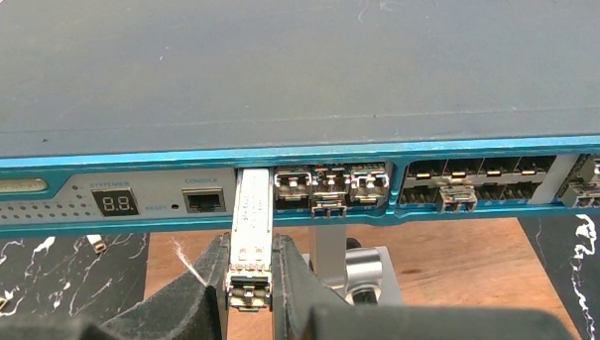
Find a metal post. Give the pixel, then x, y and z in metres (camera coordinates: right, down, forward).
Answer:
(364, 274), at (0.059, 0.097, 0.399)

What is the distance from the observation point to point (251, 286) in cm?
12.3

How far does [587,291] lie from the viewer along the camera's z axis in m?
0.483

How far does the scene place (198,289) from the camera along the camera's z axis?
90mm

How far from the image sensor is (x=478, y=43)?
22.0 cm

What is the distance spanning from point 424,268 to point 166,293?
432 mm

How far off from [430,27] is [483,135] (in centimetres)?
9.1

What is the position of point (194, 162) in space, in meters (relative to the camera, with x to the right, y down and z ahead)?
(-0.038, -0.003, 0.152)

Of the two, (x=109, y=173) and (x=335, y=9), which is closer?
(x=109, y=173)

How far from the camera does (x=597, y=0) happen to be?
25.8 centimetres

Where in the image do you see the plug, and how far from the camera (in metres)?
(252, 239), 0.132 metres

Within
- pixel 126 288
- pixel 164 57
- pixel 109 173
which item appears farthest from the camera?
pixel 126 288

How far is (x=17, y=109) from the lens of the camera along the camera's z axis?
0.566 ft

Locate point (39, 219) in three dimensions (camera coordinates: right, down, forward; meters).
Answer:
(-0.107, 0.020, 0.167)

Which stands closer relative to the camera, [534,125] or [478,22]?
[534,125]

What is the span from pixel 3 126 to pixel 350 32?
0.541 ft

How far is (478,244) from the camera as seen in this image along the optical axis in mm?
503

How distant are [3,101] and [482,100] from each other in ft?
0.659

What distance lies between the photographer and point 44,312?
0.432m
